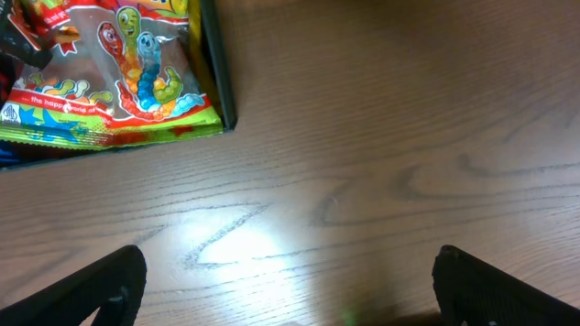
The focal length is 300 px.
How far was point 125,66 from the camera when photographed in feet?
0.61

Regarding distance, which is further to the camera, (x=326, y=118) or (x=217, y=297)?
(x=217, y=297)

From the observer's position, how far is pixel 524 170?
33.9 cm

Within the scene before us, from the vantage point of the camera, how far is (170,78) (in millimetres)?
194

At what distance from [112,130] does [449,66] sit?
310 mm

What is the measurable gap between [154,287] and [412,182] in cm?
29.8

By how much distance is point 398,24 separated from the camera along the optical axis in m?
0.29

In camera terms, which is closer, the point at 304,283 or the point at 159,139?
the point at 159,139

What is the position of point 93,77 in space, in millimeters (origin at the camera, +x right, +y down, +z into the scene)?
(-127, -55, 188)

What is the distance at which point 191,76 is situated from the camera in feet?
0.66

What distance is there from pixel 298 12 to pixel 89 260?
317 mm

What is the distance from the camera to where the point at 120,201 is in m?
0.29

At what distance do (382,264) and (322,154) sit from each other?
149 millimetres

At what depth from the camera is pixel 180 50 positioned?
0.20 metres

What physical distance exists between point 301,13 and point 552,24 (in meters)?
0.26

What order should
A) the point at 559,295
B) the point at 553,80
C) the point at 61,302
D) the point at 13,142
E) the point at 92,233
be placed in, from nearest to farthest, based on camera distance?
1. the point at 61,302
2. the point at 13,142
3. the point at 92,233
4. the point at 553,80
5. the point at 559,295

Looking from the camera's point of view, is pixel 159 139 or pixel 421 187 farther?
pixel 421 187

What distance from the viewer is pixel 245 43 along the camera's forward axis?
0.27 meters

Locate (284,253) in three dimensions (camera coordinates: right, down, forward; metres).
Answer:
(-0.006, 0.098, 0.322)

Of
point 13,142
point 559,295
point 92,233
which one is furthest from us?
point 559,295

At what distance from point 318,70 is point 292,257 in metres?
0.20

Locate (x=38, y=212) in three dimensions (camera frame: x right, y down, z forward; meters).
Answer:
(-0.239, 0.048, 0.279)

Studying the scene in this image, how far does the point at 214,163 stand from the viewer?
29.2cm
